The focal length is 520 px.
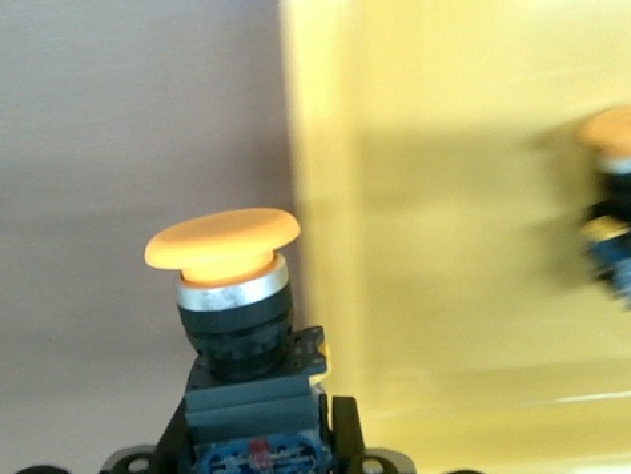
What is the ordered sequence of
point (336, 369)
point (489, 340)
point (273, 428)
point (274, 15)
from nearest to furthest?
1. point (273, 428)
2. point (274, 15)
3. point (336, 369)
4. point (489, 340)

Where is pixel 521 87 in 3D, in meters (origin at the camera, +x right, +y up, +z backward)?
(0.084, 0.061, -0.210)

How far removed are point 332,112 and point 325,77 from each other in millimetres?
13

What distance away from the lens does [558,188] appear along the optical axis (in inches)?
8.88

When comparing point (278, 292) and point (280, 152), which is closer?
point (278, 292)

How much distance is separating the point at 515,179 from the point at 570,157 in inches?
0.97

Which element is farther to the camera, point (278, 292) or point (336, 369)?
point (336, 369)

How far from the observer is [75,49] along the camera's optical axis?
0.20 m

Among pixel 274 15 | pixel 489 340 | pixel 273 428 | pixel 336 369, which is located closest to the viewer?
pixel 273 428

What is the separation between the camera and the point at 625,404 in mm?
261

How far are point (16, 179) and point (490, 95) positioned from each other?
19.9cm

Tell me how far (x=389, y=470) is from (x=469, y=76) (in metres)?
0.16

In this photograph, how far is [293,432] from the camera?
0.409ft

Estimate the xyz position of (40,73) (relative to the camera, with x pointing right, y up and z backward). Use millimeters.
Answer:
(-108, 64, -199)

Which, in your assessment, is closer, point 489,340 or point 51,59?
point 51,59

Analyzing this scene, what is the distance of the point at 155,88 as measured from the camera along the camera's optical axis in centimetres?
20.3

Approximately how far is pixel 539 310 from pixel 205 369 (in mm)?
176

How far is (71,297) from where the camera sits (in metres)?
0.23

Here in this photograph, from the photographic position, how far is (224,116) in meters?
0.21

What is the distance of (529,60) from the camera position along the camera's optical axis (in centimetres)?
20.7

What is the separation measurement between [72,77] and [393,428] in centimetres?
21.4

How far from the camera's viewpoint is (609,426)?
253 millimetres

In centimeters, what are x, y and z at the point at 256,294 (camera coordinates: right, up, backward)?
(-1.4, -1.4, -12.2)
